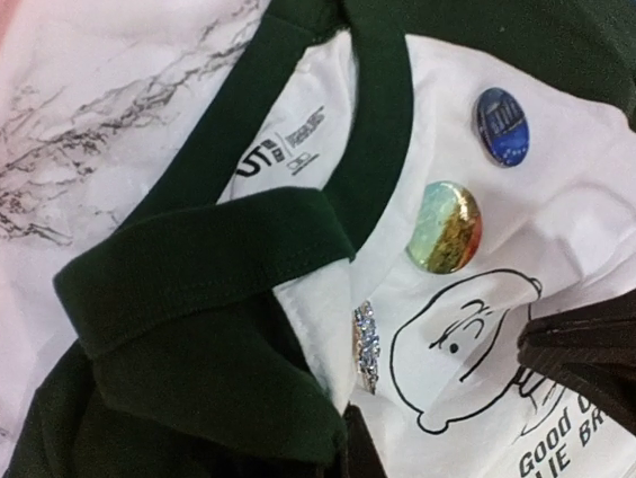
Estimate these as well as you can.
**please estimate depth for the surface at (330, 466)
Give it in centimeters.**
About 6.7 cm.

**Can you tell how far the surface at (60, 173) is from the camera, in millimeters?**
About 131 mm.

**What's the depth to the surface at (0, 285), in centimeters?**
About 12.5 cm.

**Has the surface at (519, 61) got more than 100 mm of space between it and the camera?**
Yep.

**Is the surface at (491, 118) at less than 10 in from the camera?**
Yep.

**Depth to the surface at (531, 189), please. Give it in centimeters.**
About 19.2 cm.

